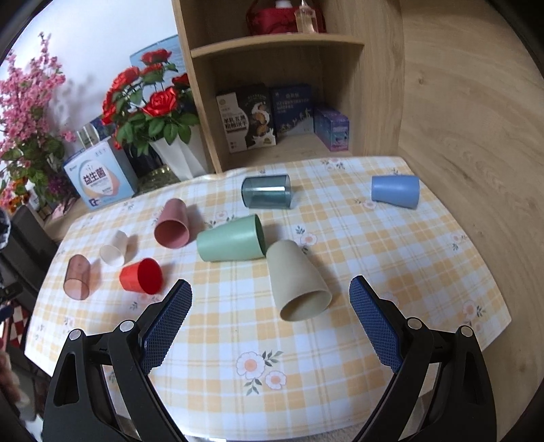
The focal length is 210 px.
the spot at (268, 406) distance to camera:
0.19 m
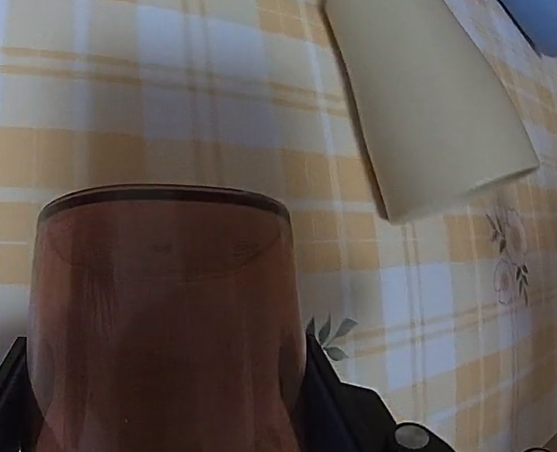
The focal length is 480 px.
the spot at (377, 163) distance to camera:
0.20 m
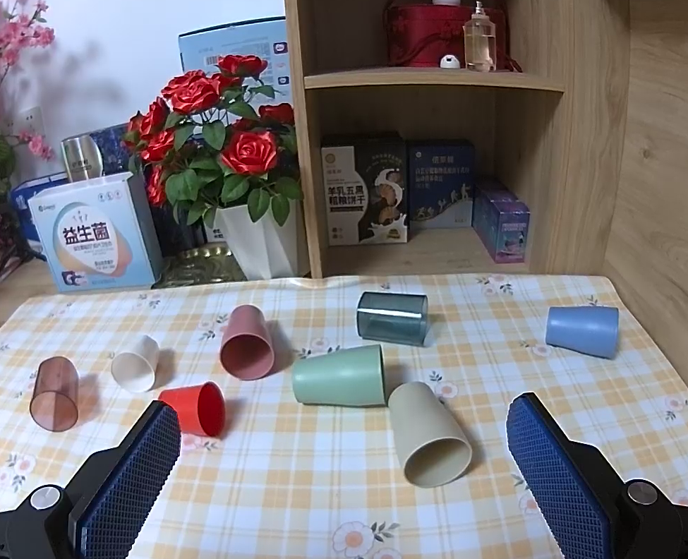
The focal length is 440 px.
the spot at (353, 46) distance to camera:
0.87 m
